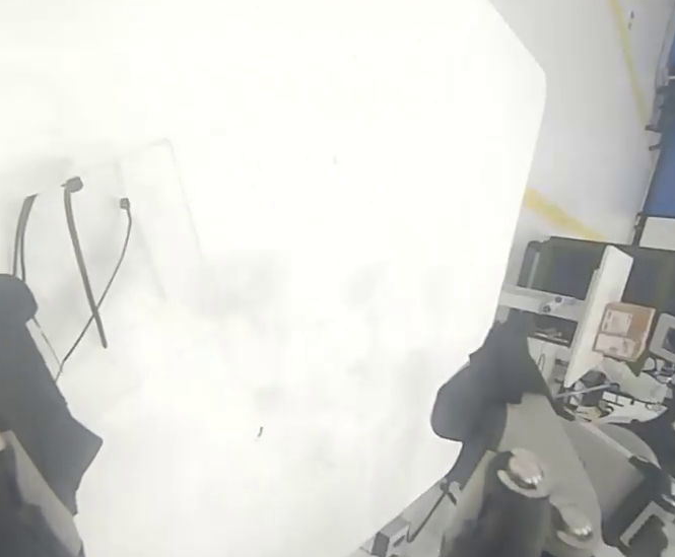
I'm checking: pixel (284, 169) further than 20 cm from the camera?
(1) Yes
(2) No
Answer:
(1) Yes
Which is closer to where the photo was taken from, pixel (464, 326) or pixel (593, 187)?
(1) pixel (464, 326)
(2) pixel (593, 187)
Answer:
(1) pixel (464, 326)
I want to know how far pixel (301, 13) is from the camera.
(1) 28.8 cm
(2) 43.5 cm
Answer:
(1) 28.8 cm
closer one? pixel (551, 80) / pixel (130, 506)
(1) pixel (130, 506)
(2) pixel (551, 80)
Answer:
(1) pixel (130, 506)
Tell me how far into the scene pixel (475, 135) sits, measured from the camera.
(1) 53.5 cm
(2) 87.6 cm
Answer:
(1) 53.5 cm
